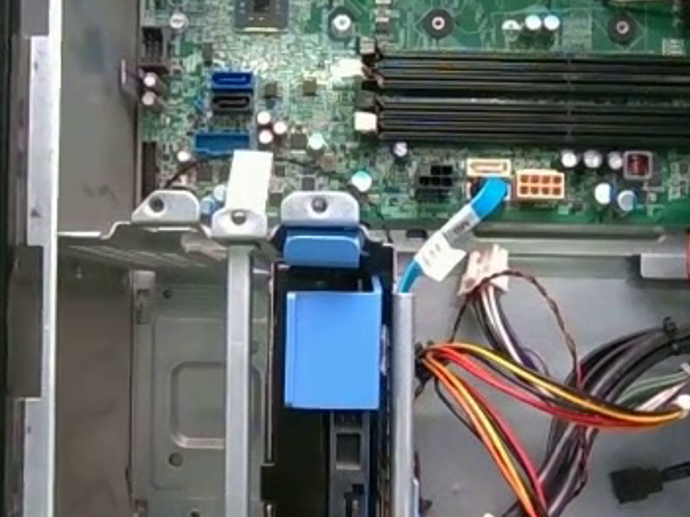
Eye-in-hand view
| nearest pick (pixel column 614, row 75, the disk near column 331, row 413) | disk near column 331, row 413 |
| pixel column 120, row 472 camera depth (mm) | 300 |
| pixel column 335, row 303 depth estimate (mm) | 173 |
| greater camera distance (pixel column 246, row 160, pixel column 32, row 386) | pixel column 246, row 160 |
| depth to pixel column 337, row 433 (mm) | 176 |
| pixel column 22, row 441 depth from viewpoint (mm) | 160 |
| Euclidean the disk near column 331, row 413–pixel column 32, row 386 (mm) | 65 |
